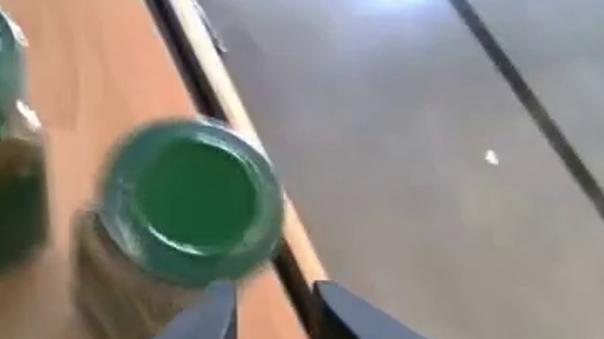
Measure the width of the green cap at pixel (192, 198) from the image. [cm] Leave out the unit. -> 4.2
